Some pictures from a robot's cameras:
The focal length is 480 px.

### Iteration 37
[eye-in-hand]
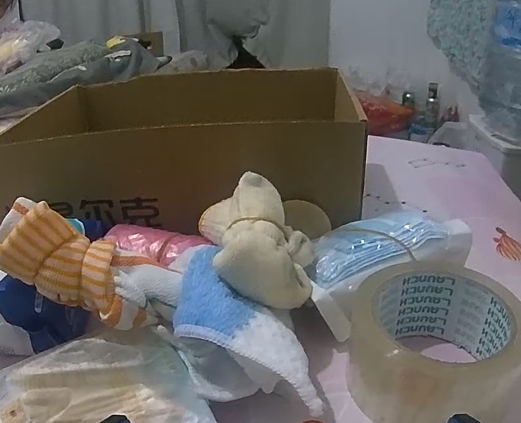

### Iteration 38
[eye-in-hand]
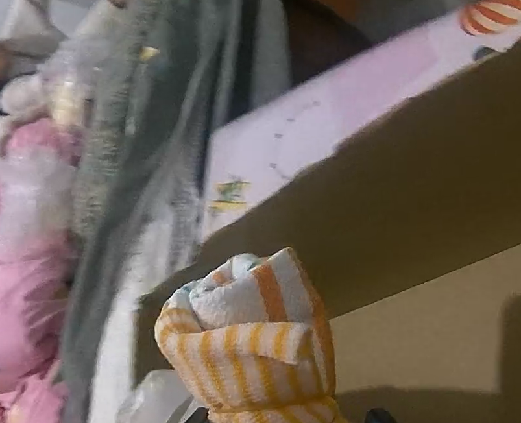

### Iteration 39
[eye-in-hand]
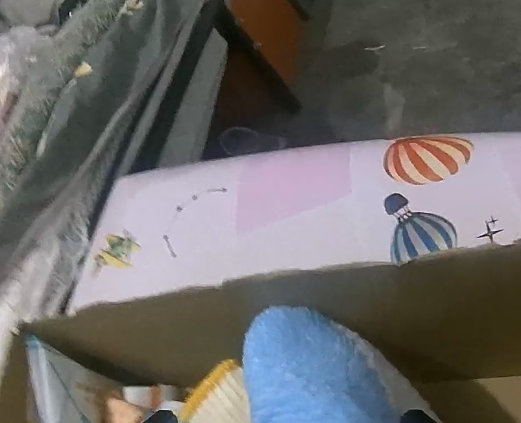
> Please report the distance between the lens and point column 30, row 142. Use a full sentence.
In camera coordinates, point column 30, row 142 has a depth of 550 mm.
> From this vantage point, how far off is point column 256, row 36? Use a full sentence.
The estimated depth of point column 256, row 36 from the camera is 1183 mm.
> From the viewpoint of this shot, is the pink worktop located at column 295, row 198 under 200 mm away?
no
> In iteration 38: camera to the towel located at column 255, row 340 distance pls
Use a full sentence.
The towel located at column 255, row 340 appears at a camera distance of 106 mm.
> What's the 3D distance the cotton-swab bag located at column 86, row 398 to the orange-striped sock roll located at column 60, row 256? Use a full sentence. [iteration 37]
Measured in 3D, the distance from the cotton-swab bag located at column 86, row 398 to the orange-striped sock roll located at column 60, row 256 is 81 mm.
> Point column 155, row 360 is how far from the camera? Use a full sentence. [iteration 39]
The camera sees point column 155, row 360 at a depth of 244 mm.
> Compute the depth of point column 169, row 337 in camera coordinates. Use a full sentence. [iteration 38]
Measured from the camera, point column 169, row 337 is 115 mm away.
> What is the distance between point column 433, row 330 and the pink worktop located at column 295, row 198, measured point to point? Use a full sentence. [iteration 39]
The distance separating point column 433, row 330 and the pink worktop located at column 295, row 198 is roughly 183 mm.
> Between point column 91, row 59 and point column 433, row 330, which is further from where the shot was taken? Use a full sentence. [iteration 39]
Checking point column 433, row 330 against point column 91, row 59, the farther from the camera turns out to be point column 91, row 59.
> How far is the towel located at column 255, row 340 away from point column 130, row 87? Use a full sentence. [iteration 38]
The actual distance between the towel located at column 255, row 340 and point column 130, row 87 is close to 586 mm.
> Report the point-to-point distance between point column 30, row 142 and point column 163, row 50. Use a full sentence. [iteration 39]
Measured point to point, point column 30, row 142 and point column 163, row 50 are 222 mm apart.
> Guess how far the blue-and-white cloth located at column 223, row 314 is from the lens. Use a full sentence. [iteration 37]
The blue-and-white cloth located at column 223, row 314 has a depth from the camera of 243 mm.
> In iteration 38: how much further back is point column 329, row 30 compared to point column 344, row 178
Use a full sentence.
Relative to point column 344, row 178, point column 329, row 30 is further back by 911 mm.
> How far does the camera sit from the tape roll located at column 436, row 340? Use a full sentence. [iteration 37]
The distance between the lens and the tape roll located at column 436, row 340 is 279 mm.
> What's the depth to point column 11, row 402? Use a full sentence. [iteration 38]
Looking through the camera, point column 11, row 402 is about 628 mm away.
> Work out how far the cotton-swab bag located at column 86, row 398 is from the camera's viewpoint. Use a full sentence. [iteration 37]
The cotton-swab bag located at column 86, row 398 lies at roughly 241 mm from the camera.
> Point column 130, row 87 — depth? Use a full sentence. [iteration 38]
Along the camera's viewing axis, point column 130, row 87 is 628 mm out.
